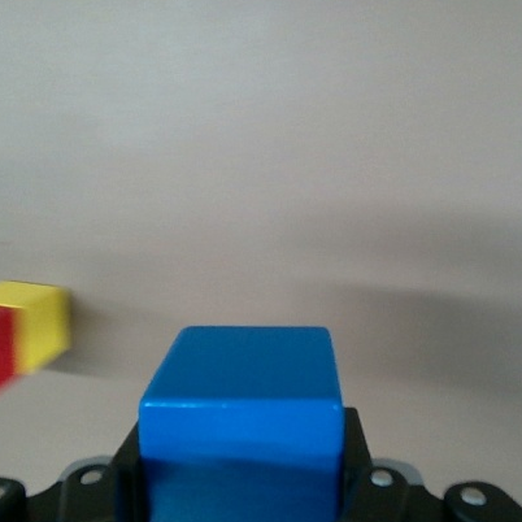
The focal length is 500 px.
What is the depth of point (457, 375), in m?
0.35
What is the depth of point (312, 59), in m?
0.32
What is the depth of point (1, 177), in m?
0.36
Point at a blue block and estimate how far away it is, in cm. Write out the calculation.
Pixel: (242, 413)
Edge pixels: (140, 444), (342, 444)
Size in the image = 342 - 140 = 202 px
Real size ~ 4.9 cm
Distance from the camera = focal length * real size / size in the image = 500 * 4.9 / 202 = 12.1 cm
